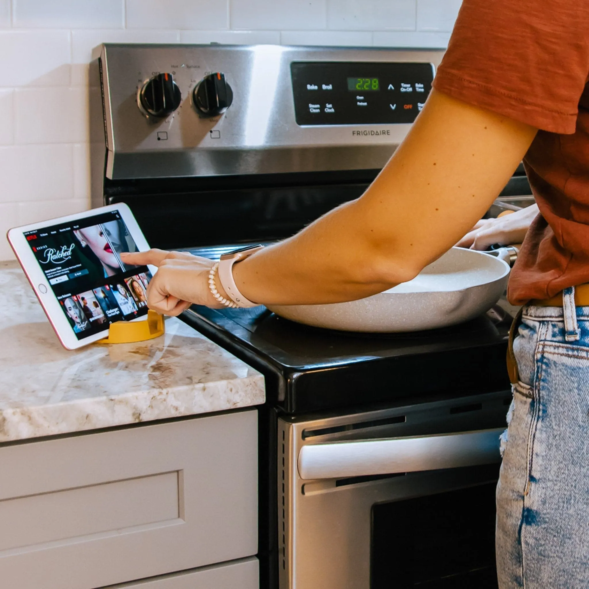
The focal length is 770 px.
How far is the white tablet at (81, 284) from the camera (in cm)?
97.2
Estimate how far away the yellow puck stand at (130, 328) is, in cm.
94.4
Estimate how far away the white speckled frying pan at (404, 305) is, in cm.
90.6
